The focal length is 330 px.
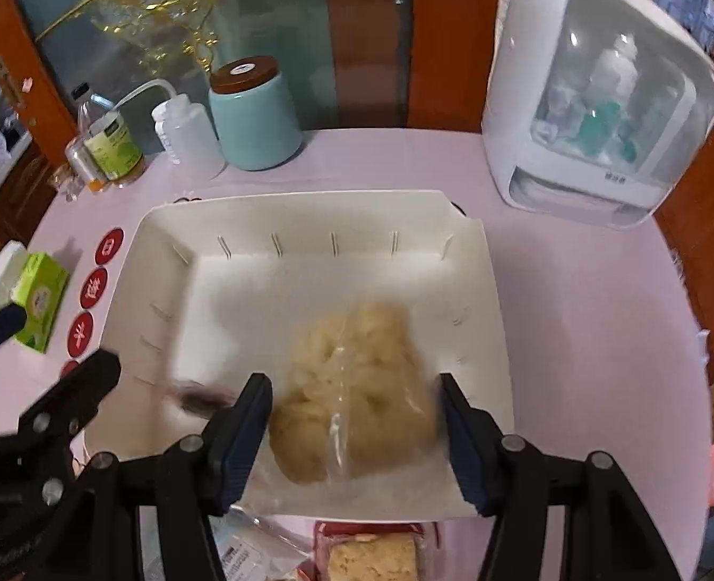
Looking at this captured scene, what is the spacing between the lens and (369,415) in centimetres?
9.8

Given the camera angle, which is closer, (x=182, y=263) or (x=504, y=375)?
(x=504, y=375)

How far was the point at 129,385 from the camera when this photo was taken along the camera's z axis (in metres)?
0.230

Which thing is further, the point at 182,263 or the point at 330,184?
the point at 330,184

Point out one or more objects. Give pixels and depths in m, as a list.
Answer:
- white bin [478, 269]: 0.246 m

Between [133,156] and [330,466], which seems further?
[133,156]

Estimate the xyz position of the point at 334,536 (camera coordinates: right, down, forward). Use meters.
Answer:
(-0.017, 0.196, 0.205)

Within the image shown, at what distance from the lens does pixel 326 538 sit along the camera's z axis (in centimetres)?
20.5

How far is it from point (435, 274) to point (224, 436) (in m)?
0.275

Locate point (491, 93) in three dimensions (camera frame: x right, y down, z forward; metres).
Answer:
(0.171, -0.249, 0.331)

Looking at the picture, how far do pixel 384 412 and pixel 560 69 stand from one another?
30.5 cm

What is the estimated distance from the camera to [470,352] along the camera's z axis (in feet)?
0.839

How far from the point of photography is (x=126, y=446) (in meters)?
0.206

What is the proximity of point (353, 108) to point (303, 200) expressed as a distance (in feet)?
0.952

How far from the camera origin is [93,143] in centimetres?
32.8

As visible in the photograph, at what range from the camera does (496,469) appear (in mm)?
67

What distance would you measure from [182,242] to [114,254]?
0.152 m

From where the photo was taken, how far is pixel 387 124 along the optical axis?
483 millimetres
